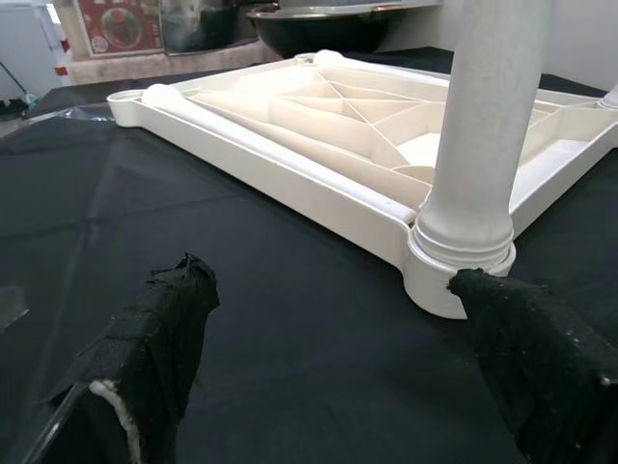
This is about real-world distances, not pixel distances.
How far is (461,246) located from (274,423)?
11.3cm

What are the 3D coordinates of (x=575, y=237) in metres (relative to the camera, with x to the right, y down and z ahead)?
(0.171, 0.003, 0.261)

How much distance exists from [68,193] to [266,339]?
0.852ft

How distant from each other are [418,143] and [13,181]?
389 mm

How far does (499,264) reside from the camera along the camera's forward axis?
187mm

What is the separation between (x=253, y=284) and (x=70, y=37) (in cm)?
98.4

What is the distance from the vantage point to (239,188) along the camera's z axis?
0.340m

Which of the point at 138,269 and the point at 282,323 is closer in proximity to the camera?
the point at 282,323

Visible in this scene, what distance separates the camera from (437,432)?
15.7 cm

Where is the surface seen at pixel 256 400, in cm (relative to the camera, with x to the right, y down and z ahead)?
(-2.6, 7.3, 17.2)

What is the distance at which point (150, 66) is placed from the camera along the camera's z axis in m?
0.944

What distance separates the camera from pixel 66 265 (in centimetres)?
26.1

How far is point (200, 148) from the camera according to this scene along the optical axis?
1.255 ft

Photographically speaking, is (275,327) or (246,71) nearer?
(275,327)

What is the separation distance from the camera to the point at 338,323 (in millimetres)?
208

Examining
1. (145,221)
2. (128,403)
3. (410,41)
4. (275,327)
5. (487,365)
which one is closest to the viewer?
(128,403)

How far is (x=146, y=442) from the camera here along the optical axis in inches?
2.61

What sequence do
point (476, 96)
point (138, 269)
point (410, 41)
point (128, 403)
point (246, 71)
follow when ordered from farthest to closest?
point (410, 41) > point (246, 71) > point (138, 269) > point (476, 96) > point (128, 403)

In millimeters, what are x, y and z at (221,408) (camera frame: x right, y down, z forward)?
(-40, 75, 170)

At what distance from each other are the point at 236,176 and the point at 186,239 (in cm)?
9.0

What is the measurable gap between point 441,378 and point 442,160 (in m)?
0.097

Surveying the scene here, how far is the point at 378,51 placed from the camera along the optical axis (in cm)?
84.0

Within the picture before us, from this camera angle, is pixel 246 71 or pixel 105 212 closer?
pixel 105 212
